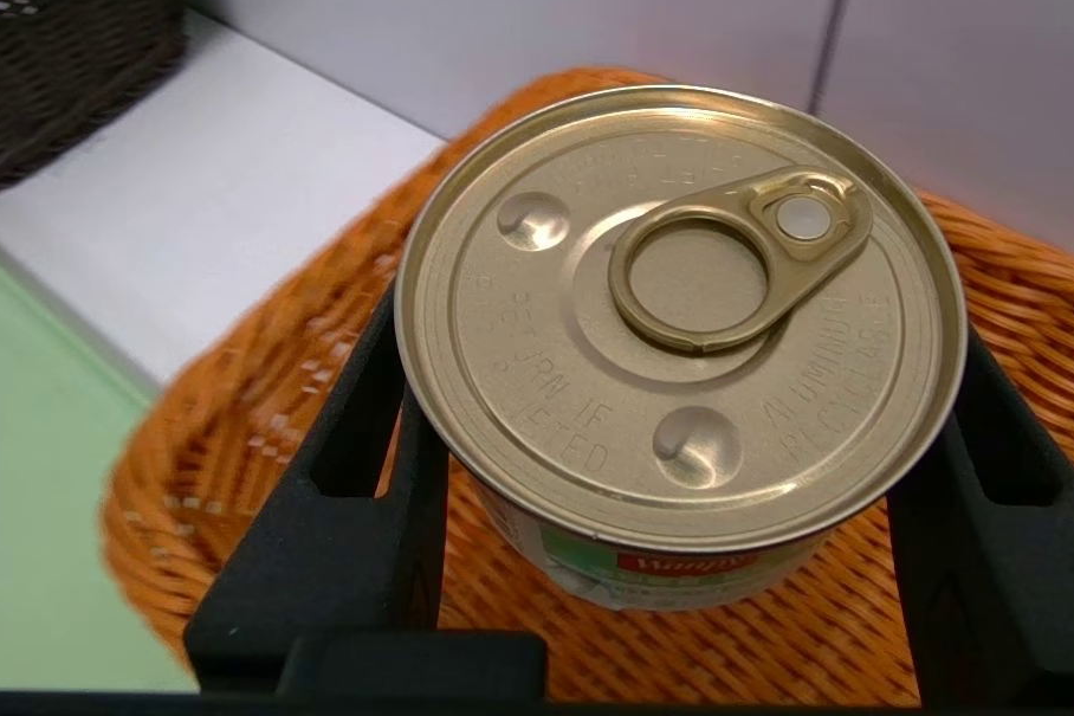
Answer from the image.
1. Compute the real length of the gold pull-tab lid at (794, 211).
1.4 inches
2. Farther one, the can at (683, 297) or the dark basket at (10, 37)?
The dark basket
